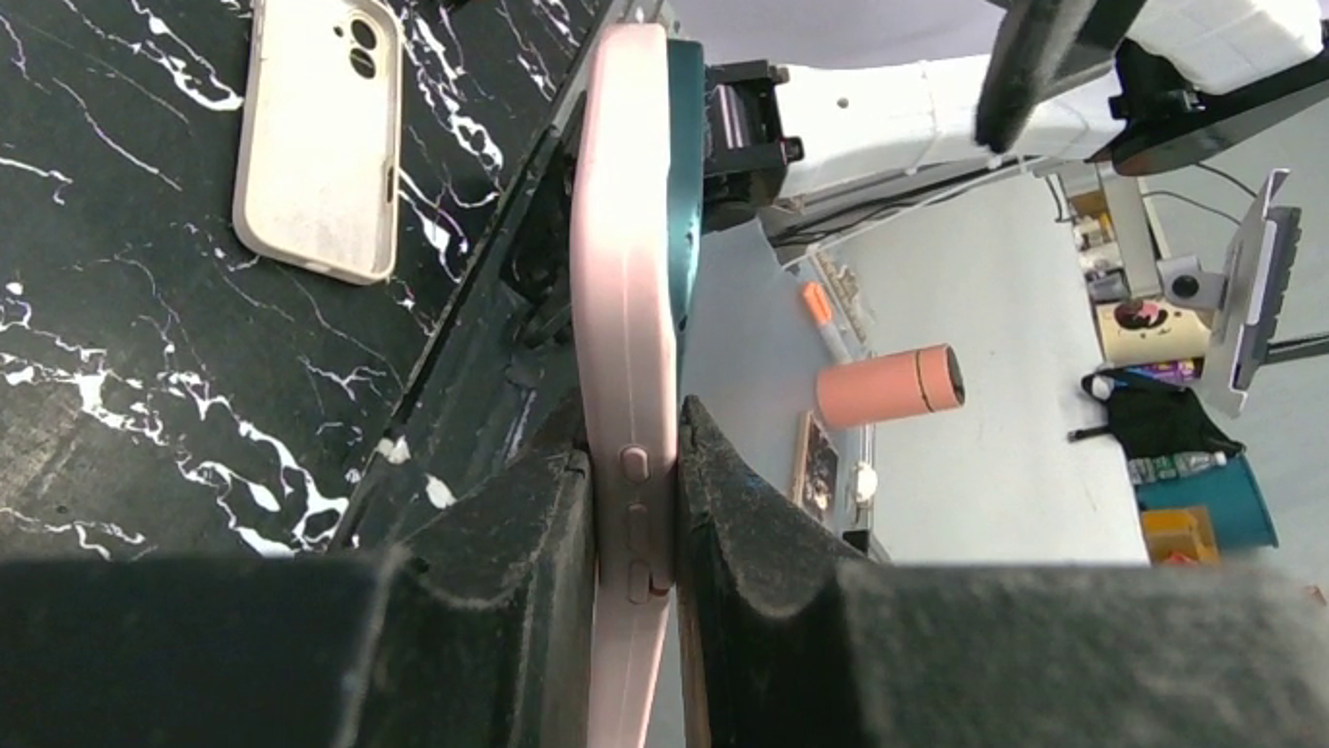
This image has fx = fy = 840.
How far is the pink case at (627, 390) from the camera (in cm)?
10.2
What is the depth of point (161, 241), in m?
0.31
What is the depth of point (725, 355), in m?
0.69
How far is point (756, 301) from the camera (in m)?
0.77
